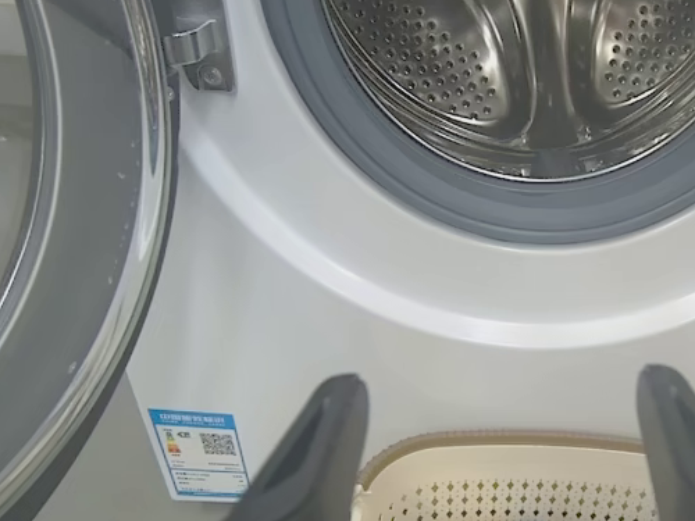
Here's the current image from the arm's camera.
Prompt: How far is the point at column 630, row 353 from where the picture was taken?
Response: 18.7 inches

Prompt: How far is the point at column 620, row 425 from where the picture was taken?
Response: 20.4 inches

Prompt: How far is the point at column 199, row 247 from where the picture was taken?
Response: 18.9 inches

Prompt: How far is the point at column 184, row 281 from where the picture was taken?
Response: 19.6 inches

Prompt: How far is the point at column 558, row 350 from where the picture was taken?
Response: 19.0 inches

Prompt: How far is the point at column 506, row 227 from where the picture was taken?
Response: 17.6 inches

